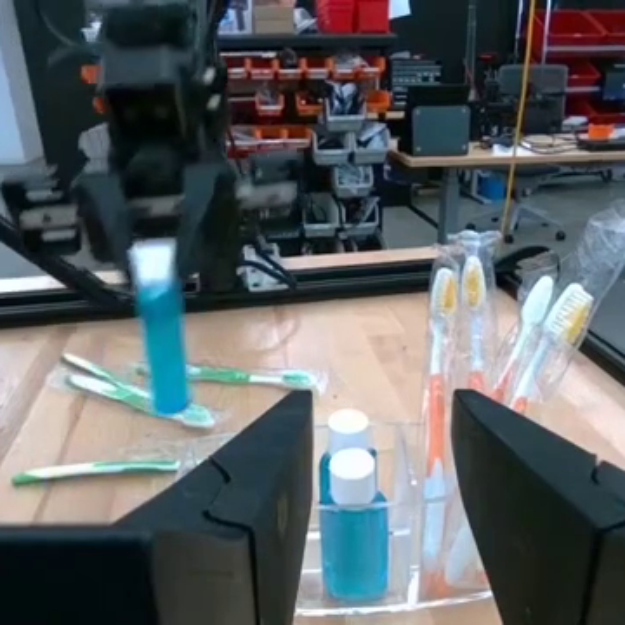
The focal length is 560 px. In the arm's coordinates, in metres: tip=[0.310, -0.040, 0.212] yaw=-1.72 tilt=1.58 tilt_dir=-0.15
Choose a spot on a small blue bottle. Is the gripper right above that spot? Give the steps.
Small blue bottle: pixel (353, 513)
Spot straight below the gripper: below the picture
Error right in the picture ≈ -0.005 m
Error up in the picture ≈ 0.132 m
Picture right, in the arm's axes = (cos(yaw), sin(yaw)) = (cos(-1.72), sin(-1.72)) = (-0.149, -0.989)
Picture up, in the arm's axes = (-sin(yaw), cos(yaw)) = (0.989, -0.149)
Move = error right * picture right + error up * picture up = -0.005 * (-0.149, -0.989) + 0.132 * (0.989, -0.149) = (0.131, -0.015) m
Target = tip + move = (0.310, -0.040) + (0.131, -0.015) = (0.441, -0.055) m
Distance to move = sqrt(0.131^2 + (-0.015)^2) = 0.132 m
Lined up (within 0.02 m)? 0.132 >= 0.02, so no
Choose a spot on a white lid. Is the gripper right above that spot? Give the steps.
White lid: pixel (349, 424)
Spot straight below the gripper: below the picture
Error right in the picture ≈ -0.004 m
Error up in the picture ≈ 0.170 m
Picture right, in the arm's axes = (cos(yaw), sin(yaw)) = (cos(-1.72), sin(-1.72)) = (-0.149, -0.989)
Picture up, in the arm's axes = (-sin(yaw), cos(yaw)) = (0.989, -0.149)
Move = error right * picture right + error up * picture up = -0.004 * (-0.149, -0.989) + 0.170 * (0.989, -0.149) = (0.169, -0.021) m
Target = tip + move = (0.310, -0.040) + (0.169, -0.021) = (0.479, -0.061) m
Distance to move = sqrt(0.169^2 + (-0.021)^2) = 0.170 m
Lined up (within 0.02 m)? 0.170 >= 0.02, so no
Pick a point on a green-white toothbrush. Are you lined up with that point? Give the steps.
Green-white toothbrush: pixel (49, 474)
Spot straight below the gripper: below the picture
Error right in the picture ≈ -0.226 m
Error up in the picture ≈ 0.250 m
Picture right, in the arm's axes = (cos(yaw), sin(yaw)) = (cos(-1.72), sin(-1.72)) = (-0.149, -0.989)
Picture up, in the arm's axes = (-sin(yaw), cos(yaw)) = (0.989, -0.149)
Move = error right * picture right + error up * picture up = -0.226 * (-0.149, -0.989) + 0.250 * (0.989, -0.149) = (0.281, 0.186) m
Target = tip + move = (0.310, -0.040) + (0.281, 0.186) = (0.591, 0.146) m
Distance to move = sqrt(0.281^2 + 0.186^2) = 0.337 m
Lined up (within 0.02 m)? 0.337 >= 0.02, so no
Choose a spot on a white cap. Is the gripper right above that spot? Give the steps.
White cap: pixel (353, 460)
Spot straight below the gripper: below the picture
Error right in the picture ≈ -0.003 m
Error up in the picture ≈ 0.144 m
Picture right, in the arm's axes = (cos(yaw), sin(yaw)) = (cos(-1.72), sin(-1.72)) = (-0.149, -0.989)
Picture up, in the arm's axes = (-sin(yaw), cos(yaw)) = (0.989, -0.149)
Move = error right * picture right + error up * picture up = -0.003 * (-0.149, -0.989) + 0.144 * (0.989, -0.149) = (0.143, -0.018) m
Target = tip + move = (0.310, -0.040) + (0.143, -0.018) = (0.453, -0.058) m
Distance to move = sqrt(0.143^2 + (-0.018)^2) = 0.144 m
Lined up (within 0.02 m)? 0.144 >= 0.02, so no
